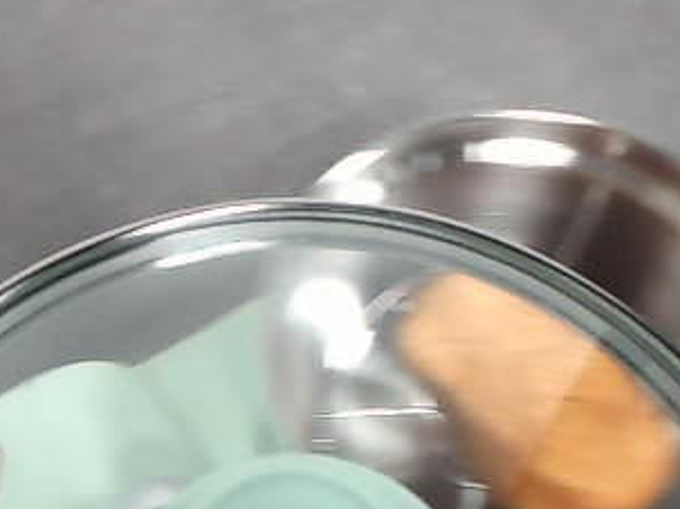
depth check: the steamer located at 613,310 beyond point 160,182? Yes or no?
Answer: no
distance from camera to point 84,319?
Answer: around 17.6 centimeters
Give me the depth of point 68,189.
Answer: around 47.3 centimeters
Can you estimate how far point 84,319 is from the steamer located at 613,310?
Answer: around 9.2 centimeters
